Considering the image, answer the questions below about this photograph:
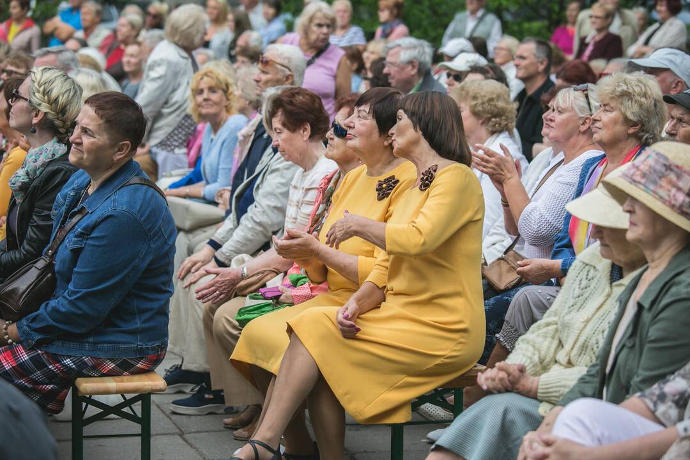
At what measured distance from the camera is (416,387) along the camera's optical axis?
785cm

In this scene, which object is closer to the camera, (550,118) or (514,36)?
(550,118)

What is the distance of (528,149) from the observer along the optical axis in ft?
49.5

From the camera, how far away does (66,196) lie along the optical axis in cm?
905

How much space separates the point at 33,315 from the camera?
27.2ft

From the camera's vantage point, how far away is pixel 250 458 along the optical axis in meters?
7.61

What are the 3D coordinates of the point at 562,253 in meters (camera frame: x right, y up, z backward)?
(1.05, -0.12, -8.78)

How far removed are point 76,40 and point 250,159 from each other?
43.9ft

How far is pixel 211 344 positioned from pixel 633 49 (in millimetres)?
9271

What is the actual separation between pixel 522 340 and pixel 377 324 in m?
1.00

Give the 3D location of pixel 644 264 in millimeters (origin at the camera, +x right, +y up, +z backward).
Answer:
(1062, -123, -6457)

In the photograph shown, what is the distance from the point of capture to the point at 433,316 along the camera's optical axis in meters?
7.85

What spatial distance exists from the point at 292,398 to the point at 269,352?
39.0 inches

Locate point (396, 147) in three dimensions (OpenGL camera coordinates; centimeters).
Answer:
(23, 37, -820)

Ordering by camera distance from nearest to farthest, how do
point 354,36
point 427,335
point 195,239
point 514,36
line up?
point 427,335 → point 195,239 → point 354,36 → point 514,36

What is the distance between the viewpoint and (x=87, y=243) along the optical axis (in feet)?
26.9

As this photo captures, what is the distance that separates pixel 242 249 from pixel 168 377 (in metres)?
0.97

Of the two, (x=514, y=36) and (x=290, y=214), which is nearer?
(x=290, y=214)

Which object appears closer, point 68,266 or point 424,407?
point 68,266

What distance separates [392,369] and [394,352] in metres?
0.08

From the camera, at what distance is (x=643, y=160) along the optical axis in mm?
5926

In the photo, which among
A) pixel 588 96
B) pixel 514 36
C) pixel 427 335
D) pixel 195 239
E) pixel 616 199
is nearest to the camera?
pixel 616 199

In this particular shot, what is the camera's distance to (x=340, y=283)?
30.2 feet
